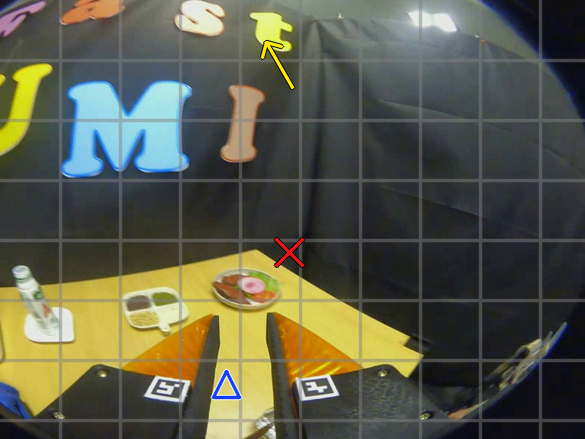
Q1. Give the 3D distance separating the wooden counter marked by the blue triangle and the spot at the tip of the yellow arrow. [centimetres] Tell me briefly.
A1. Just about 111.3 cm.

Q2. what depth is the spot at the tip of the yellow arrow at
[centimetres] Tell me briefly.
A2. Close to 62.1 cm.

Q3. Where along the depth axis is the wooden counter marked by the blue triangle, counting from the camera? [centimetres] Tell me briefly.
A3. The wooden counter marked by the blue triangle sits about 32.2 cm away.

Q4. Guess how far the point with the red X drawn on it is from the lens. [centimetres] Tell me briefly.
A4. 113.4 cm, roughly.

